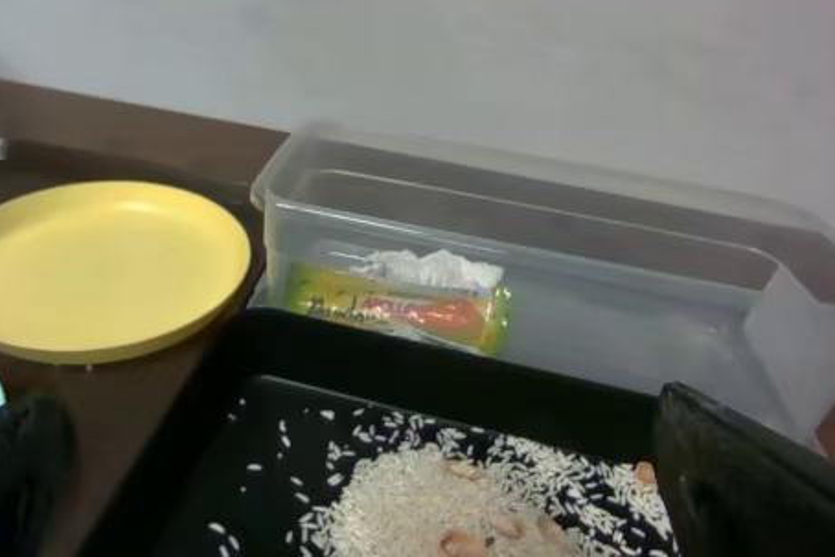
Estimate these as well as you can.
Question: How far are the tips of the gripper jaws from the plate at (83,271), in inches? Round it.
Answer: 13 inches

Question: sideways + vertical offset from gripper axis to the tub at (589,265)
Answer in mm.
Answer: right 119 millimeters and down 69 millimeters

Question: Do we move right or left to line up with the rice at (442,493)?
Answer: right

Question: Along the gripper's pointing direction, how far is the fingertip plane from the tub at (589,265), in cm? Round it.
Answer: 19 centimeters

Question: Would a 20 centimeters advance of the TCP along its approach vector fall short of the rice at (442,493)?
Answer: no

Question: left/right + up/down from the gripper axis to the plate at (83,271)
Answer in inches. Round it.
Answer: left 7 inches and down 5 inches

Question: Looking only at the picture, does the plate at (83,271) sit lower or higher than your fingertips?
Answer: higher

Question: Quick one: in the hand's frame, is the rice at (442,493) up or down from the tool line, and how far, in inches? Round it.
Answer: down 6 inches

